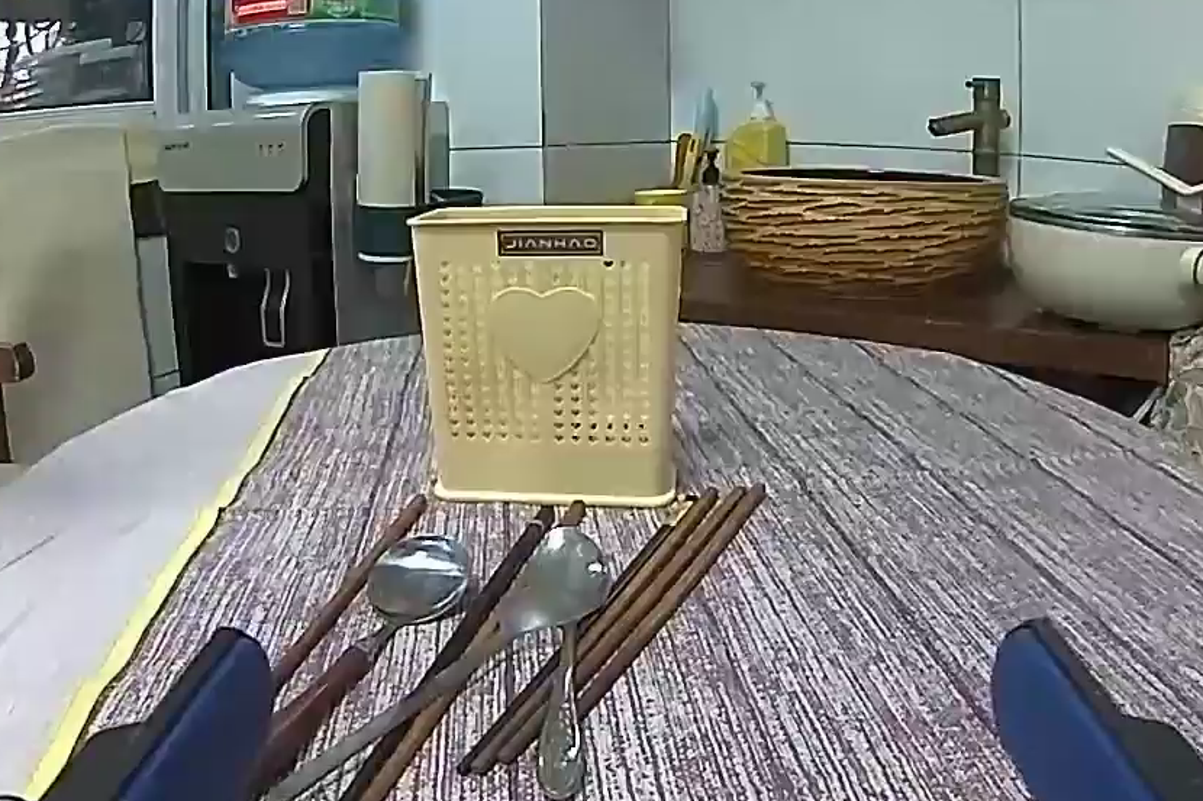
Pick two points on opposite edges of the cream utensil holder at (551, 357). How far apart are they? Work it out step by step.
Actual size ≈ 13.0 cm
Edge pixels: (425, 355), (674, 355)
Size in the image = 674 - 425 = 249 px
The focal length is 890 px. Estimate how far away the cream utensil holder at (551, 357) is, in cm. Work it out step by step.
Distance = focal length * actual size / size in the image = 890 * 13.0 / 249 = 46.5 cm
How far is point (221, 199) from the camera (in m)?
1.059
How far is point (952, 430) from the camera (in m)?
0.583
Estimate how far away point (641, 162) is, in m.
1.401
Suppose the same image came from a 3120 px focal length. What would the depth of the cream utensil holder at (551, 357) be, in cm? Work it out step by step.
Distance = focal length * actual size / size in the image = 3120 * 13.0 / 249 = 162.9 cm
